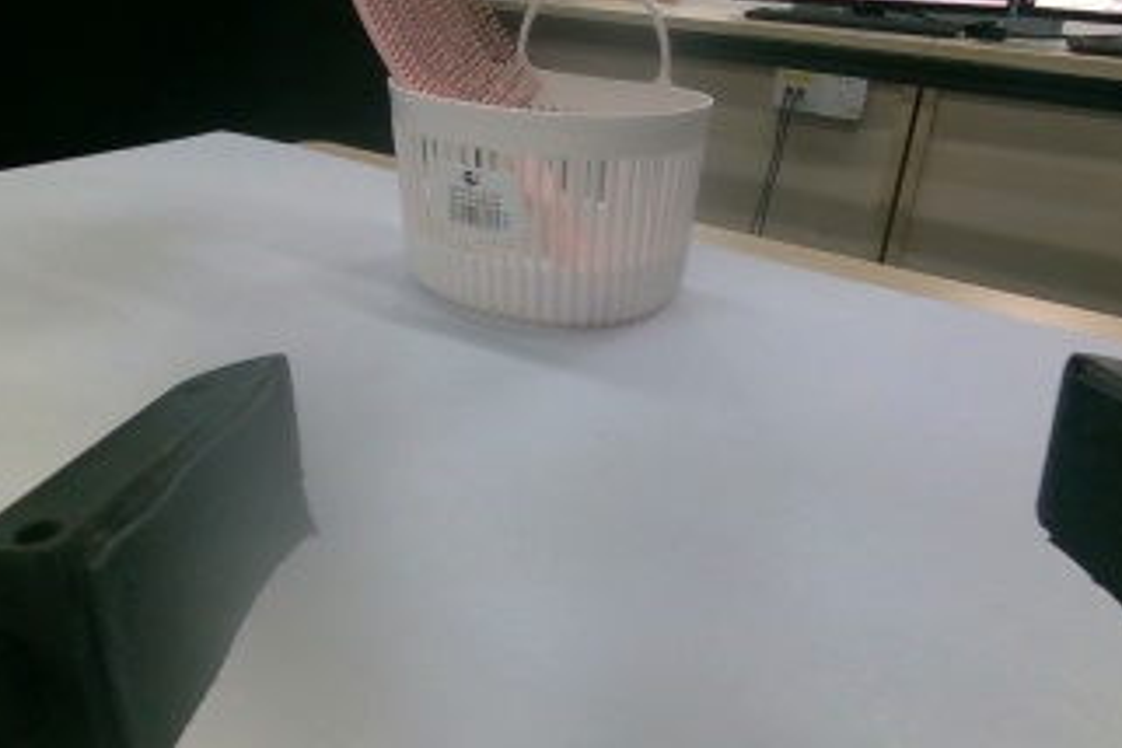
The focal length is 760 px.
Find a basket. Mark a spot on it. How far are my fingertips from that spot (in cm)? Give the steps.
Where the fingertips would meet: pixel (660, 371), depth ≈ 11.2 cm
Basket: pixel (554, 187), depth ≈ 32.4 cm
Ahead = object depth - fingertip depth = 32.4 - 11.2 = 21.2 cm
Right of the fingertips ≈ -2.8 cm
Down from the fingertips ≈ -6.6 cm
Straight-line distance = sqrt(ahead^2 + right^2 + down^2) = sqrt(21.2^2 + (-2.8)^2 + (-6.6)^2) = 22.4 cm
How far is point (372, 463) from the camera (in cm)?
26.1
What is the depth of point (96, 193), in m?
0.509
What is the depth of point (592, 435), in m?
0.283
